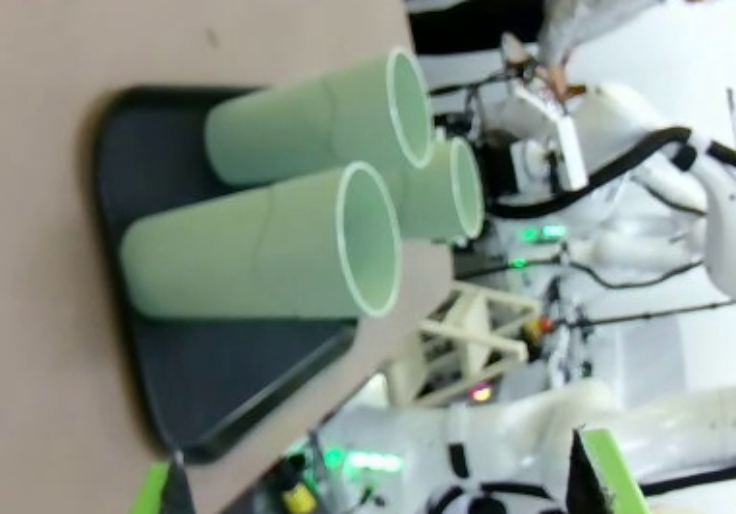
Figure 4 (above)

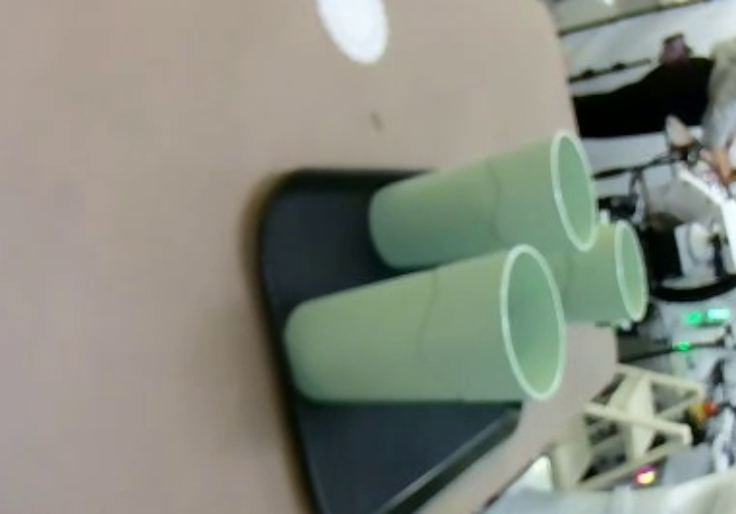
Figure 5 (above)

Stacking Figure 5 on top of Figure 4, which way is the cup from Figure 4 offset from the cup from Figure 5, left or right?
Left.

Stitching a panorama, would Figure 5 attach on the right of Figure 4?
No.

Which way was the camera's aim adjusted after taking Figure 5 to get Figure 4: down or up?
Down.

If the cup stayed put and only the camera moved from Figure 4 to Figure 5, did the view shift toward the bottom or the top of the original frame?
The top.

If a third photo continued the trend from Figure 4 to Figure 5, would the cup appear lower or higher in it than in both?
Lower.

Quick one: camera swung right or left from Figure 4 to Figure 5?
Left.

